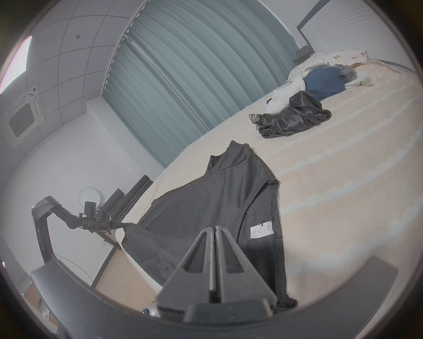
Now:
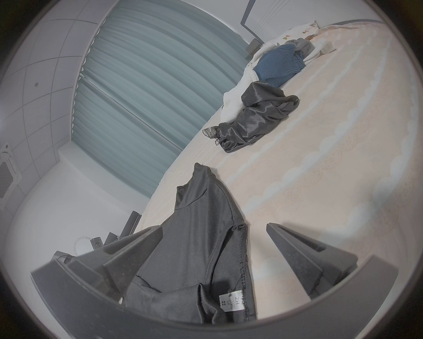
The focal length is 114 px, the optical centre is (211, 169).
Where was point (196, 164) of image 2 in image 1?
[232, 141]
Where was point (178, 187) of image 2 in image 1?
[211, 156]
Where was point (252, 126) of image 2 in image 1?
[292, 122]
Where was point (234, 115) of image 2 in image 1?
[279, 110]
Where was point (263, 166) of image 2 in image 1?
[295, 150]
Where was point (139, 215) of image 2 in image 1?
[150, 180]
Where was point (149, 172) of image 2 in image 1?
[170, 143]
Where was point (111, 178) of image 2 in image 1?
[132, 140]
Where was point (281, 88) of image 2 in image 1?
[321, 101]
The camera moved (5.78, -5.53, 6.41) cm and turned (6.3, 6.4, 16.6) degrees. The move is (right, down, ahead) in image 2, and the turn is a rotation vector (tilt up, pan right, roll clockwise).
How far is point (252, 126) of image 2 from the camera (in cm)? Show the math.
Same point in image 1: (292, 122)
Lens distortion: too large to triangulate
Depth by eye ~ 20.6 cm
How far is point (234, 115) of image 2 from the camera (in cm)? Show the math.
Same point in image 1: (279, 110)
Lens distortion: too large to triangulate
Depth by eye ~ 26.7 cm
